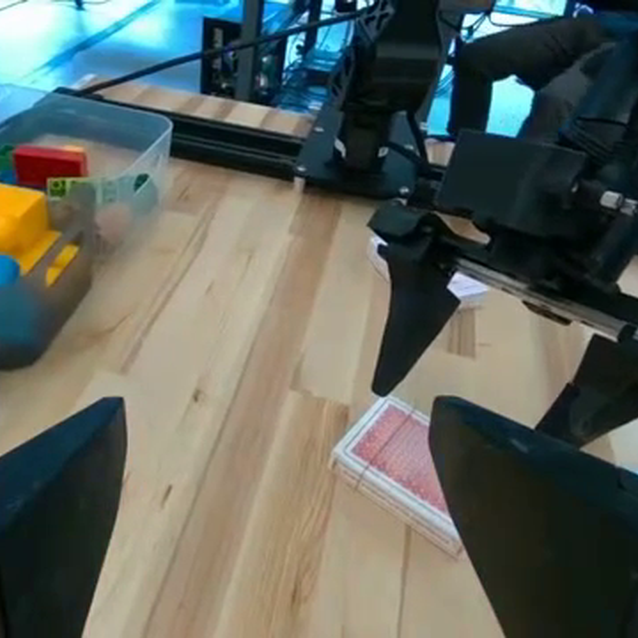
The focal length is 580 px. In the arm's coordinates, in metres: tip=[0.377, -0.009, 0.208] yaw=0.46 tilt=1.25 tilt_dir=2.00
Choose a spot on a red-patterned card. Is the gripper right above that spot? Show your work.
Red-patterned card: pixel (383, 459)
Going straight down, the gripper lands: below the picture
Offset right in the picture ≈ 0.092 m
Offset up in the picture ≈ 0.145 m
Picture right, in the arm's axes = (cos(yaw), sin(yaw)) = (cos(0.46), sin(0.46)) = (0.896, 0.444)
Picture up, in the arm's axes = (-sin(yaw), cos(yaw)) = (-0.444, 0.896)
Move = offset right · picture right + offset up · picture up = 0.092 · (0.896, 0.444) + 0.145 · (-0.444, 0.896) = (0.018, 0.171) m
New position = tip + move = (0.377, -0.009) + (0.018, 0.171) = (0.395, 0.162) m
Distance to move = √(0.018² + 0.171²) = 0.172 m
Lined up (within 0.02 m)? 0.172 ≥ 0.02, so no
